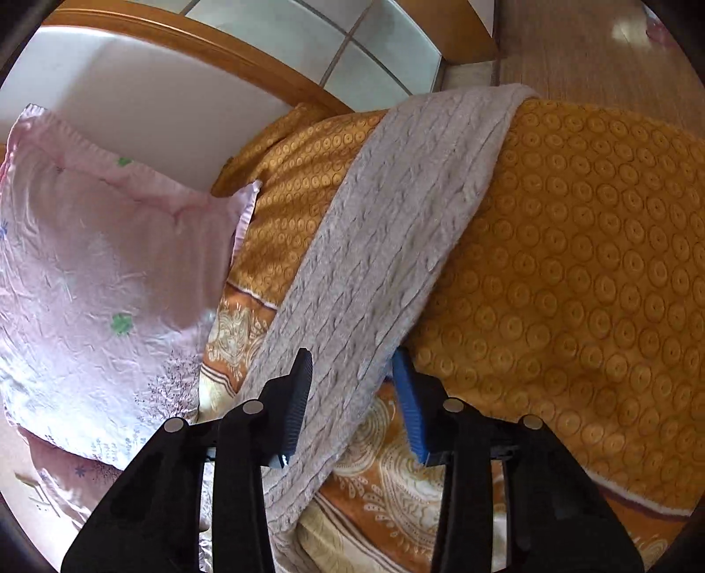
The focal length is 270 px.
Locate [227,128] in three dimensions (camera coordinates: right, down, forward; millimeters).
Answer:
(-182, -230, 316)

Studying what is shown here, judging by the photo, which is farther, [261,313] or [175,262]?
[175,262]

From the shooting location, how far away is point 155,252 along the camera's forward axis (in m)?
0.23

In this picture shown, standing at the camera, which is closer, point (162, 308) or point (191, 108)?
point (162, 308)

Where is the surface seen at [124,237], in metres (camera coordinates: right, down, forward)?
(-0.236, -0.050, 0.205)

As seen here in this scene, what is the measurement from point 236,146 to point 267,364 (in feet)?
1.10

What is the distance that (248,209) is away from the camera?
8.19 inches

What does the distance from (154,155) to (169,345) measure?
236 millimetres

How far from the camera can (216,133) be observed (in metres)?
0.31

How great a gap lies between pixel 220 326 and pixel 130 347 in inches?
5.09

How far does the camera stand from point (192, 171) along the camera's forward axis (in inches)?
11.46

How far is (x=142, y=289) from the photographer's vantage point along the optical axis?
21.9 centimetres

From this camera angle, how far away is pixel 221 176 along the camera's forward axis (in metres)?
0.30

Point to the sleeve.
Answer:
[397, 247]

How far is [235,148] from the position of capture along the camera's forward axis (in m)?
0.33

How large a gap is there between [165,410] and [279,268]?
269 millimetres

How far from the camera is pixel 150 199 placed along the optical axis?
0.777ft
